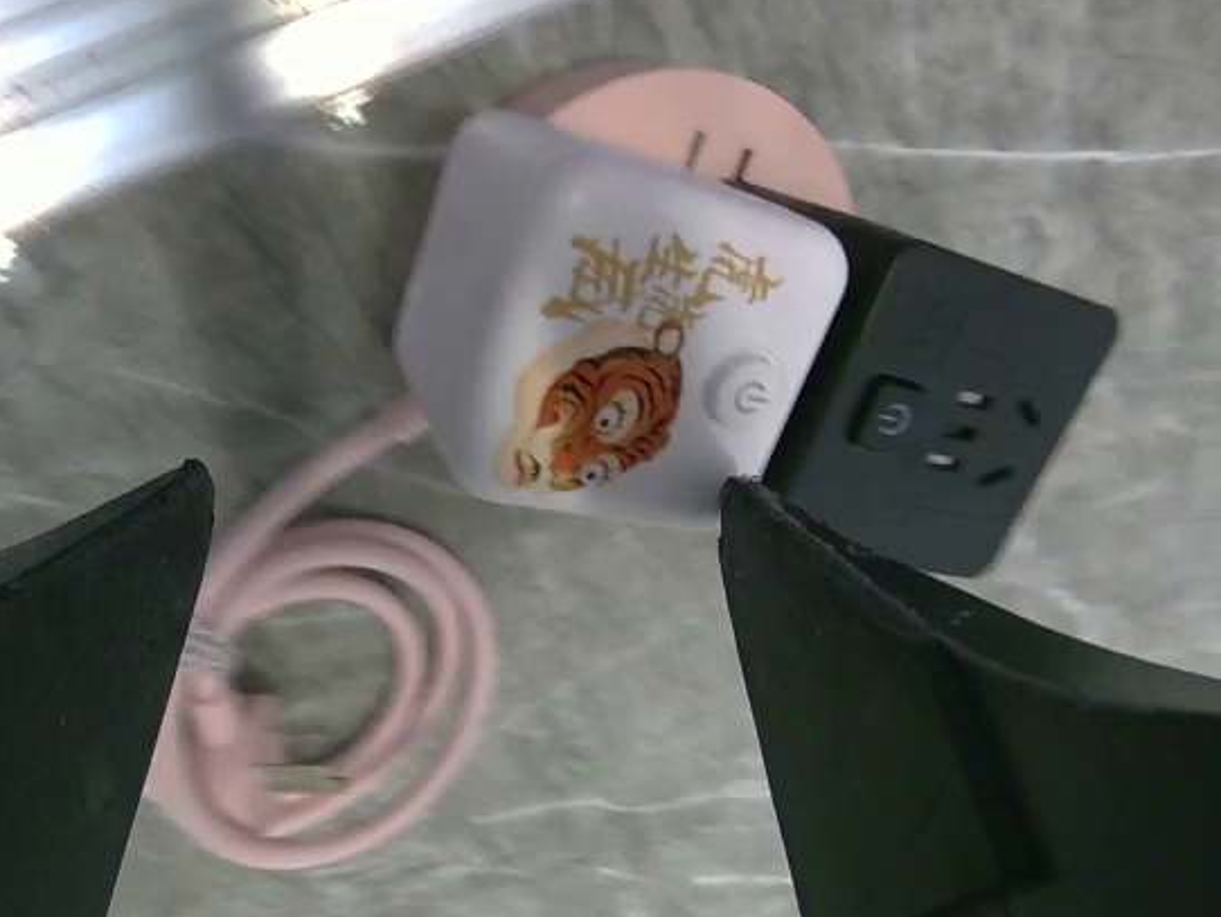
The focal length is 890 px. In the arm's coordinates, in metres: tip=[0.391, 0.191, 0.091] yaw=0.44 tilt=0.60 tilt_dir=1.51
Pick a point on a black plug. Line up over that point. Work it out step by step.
Black plug: at (940, 406)
Going straight down, the gripper lands at: (380, 354)
Gap right in the picture ~ 0.084 m
Gap up in the picture ~ 0.011 m (measured parallel to the ground, though from here the point appears below the landing spot)
Picture right, in the arm's axes = (cos(yaw), sin(yaw)) = (cos(0.44), sin(0.44)) = (0.905, 0.426)
Picture up, in the arm's axes = (-sin(yaw), cos(yaw)) = (-0.426, 0.905)
Move = gap right * picture right + gap up * picture up = 0.084 * (0.905, 0.426) + 0.011 * (-0.426, 0.905) = (0.071, 0.046) m
New position = tip + move = (0.391, 0.191) + (0.071, 0.046) = (0.462, 0.237) m
Length of the move = sqrt(0.071**2 + 0.046**2) = 0.085 m
Lined up before moving (within 0.02 m)? 0.085 >= 0.02, so no
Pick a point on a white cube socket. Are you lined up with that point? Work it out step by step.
White cube socket: at (625, 350)
Going straight down, the gripper lands at: (380, 354)
Gap right in the picture ~ 0.022 m
Gap up in the picture ~ 0.027 m
Picture right, in the arm's axes = (cos(yaw), sin(yaw)) = (cos(0.44), sin(0.44)) = (0.905, 0.426)
Picture up, in the arm's axes = (-sin(yaw), cos(yaw)) = (-0.426, 0.905)
Move = gap right * picture right + gap up * picture up = 0.022 * (0.905, 0.426) + 0.027 * (-0.426, 0.905) = (0.008, 0.034) m
New position = tip + move = (0.391, 0.191) + (0.008, 0.034) = (0.399, 0.225) m
Length of the move = sqrt(0.008**2 + 0.034**2) = 0.035 m
Lined up (within 0.02 m)? 0.035 >= 0.02, so no
